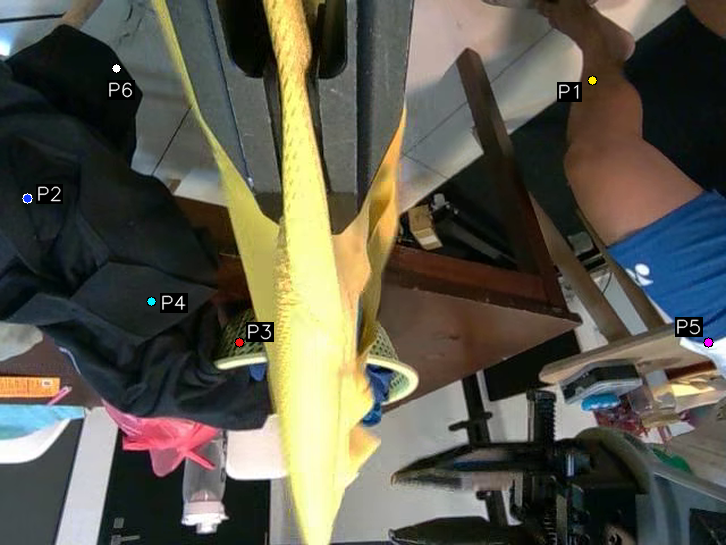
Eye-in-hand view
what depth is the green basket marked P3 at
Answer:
516 mm.
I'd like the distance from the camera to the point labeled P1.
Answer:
792 mm.
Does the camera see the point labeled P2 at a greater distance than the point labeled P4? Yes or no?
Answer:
No.
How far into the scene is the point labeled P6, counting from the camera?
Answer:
695 mm.
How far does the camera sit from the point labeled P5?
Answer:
636 mm.
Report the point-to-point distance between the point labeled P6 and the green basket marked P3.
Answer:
500 mm.
